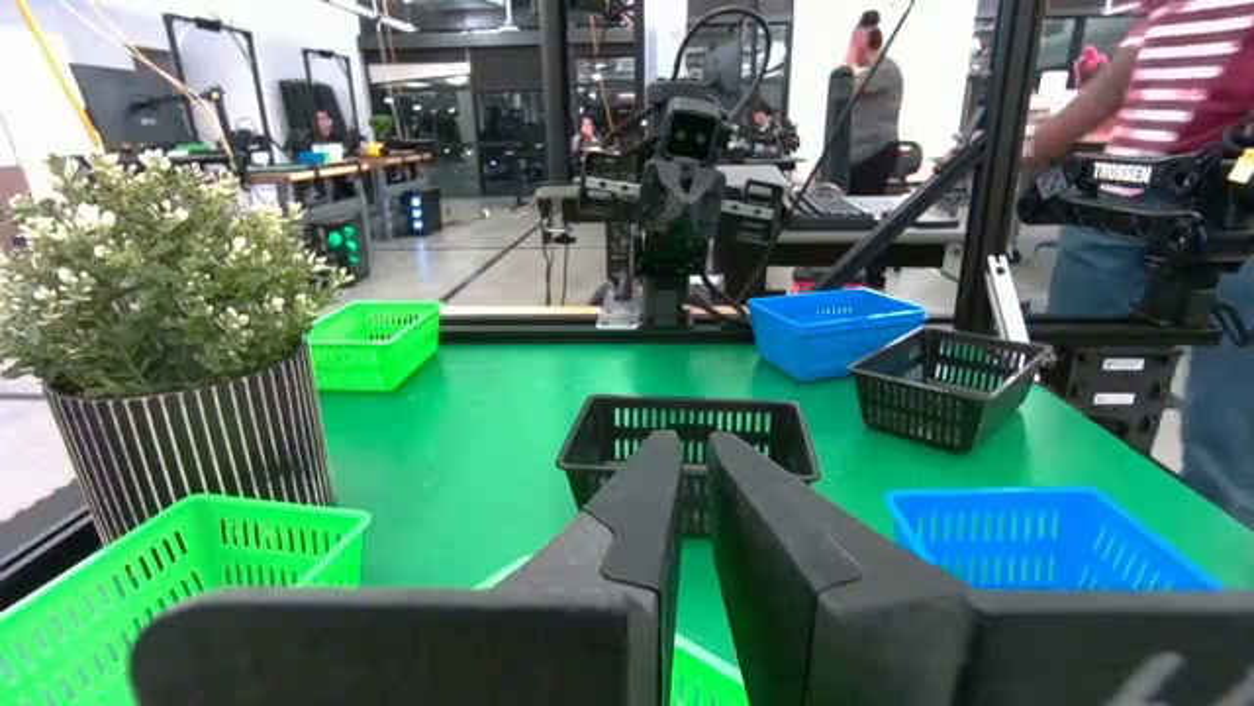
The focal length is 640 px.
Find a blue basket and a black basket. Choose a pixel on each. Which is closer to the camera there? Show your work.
Blue basket: pixel (819, 330), depth ~ 61.0 cm
Black basket: pixel (616, 422), depth ~ 47.3 cm
Depths: 47.3 < 61.0
Closer: black basket
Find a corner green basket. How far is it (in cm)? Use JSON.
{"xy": [220, 542], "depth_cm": 33.7}
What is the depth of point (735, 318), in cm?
76.8
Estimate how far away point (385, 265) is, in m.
3.96
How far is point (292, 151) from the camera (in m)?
3.89
